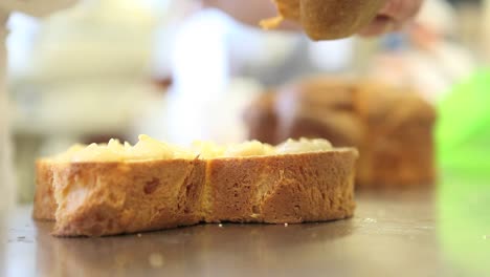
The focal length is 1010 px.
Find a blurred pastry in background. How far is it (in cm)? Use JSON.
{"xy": [355, 125], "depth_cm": 83.7}
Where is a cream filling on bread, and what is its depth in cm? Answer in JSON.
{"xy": [184, 153], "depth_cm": 51.1}
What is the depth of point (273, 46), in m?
1.219
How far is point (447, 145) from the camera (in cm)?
96.5
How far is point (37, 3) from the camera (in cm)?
54.9
